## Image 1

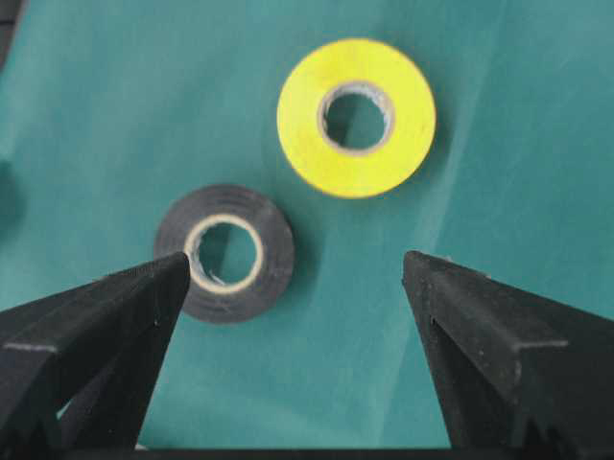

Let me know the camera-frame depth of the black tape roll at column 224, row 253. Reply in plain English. The black tape roll at column 224, row 253 appears at a camera distance of 0.297 m.
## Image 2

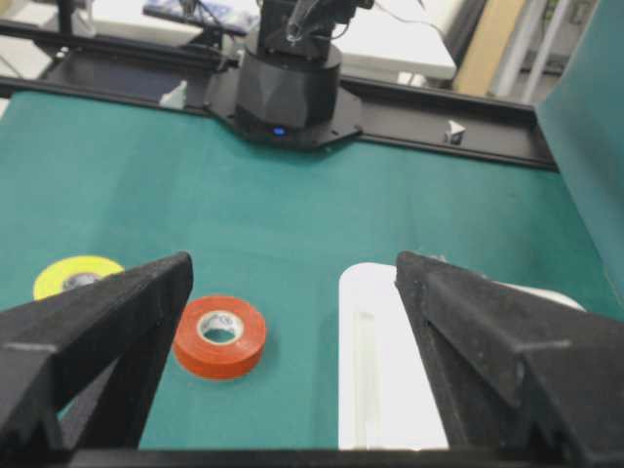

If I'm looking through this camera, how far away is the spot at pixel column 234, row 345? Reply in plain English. The spot at pixel column 234, row 345 lies at roughly 0.471 m from the camera.
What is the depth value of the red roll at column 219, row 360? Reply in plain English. The red roll at column 219, row 360 lies at roughly 0.456 m from the camera.
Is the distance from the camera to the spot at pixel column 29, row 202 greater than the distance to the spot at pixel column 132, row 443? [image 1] yes
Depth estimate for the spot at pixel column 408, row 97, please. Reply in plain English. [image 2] The camera sees the spot at pixel column 408, row 97 at a depth of 0.878 m.
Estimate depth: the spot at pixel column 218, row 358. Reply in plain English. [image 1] The spot at pixel column 218, row 358 is at a depth of 0.302 m.
